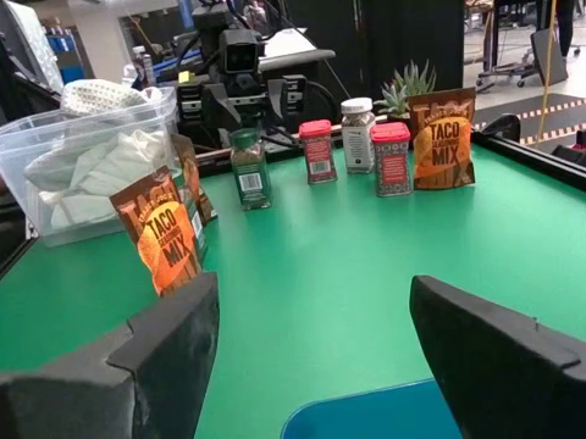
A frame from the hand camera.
1. Estimate the extra distance from the camera to the spot at (103, 178) compared with the spot at (191, 212). (in meters)
0.10
2. Estimate the extra distance from the camera to the spot at (508, 90) compared with the spot at (585, 165). (in meters)
2.82
3. Estimate the extra distance from the camera to the spot at (578, 64) compared with the spot at (582, 131). (in meters)
2.78
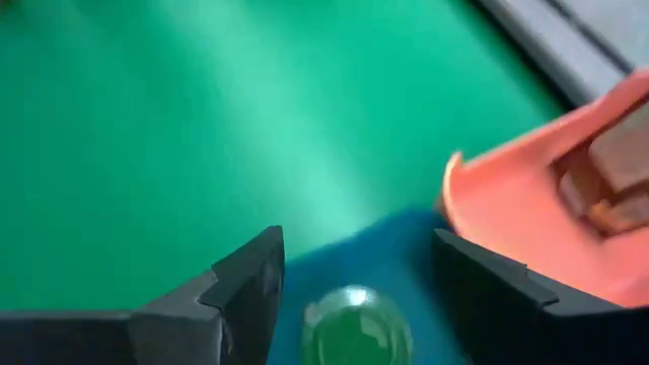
4. Estimate the extra distance from the camera to the spot at (445, 95) compared with the spot at (294, 278). (in meters)
0.07
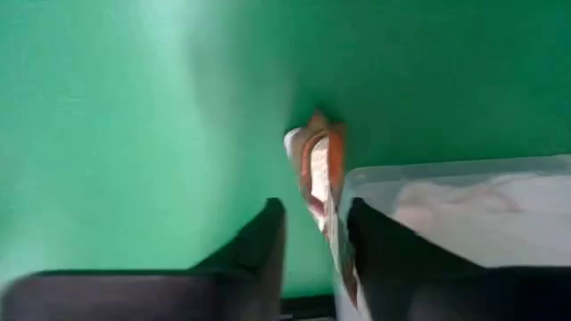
5. Estimate the extra distance from the camera to the spot at (101, 183) compared with the spot at (85, 80). (in meters)
0.04
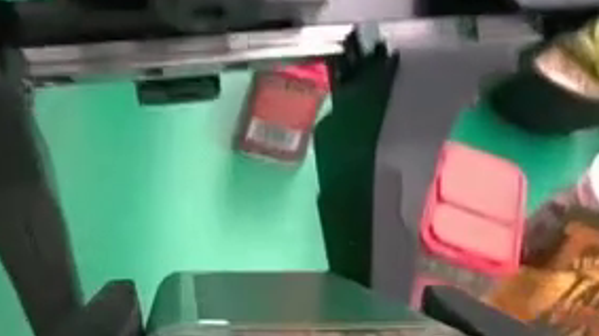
6. Estimate the extra distance from the camera to the spot at (221, 119) compared with the spot at (451, 296). (in meters)
0.34
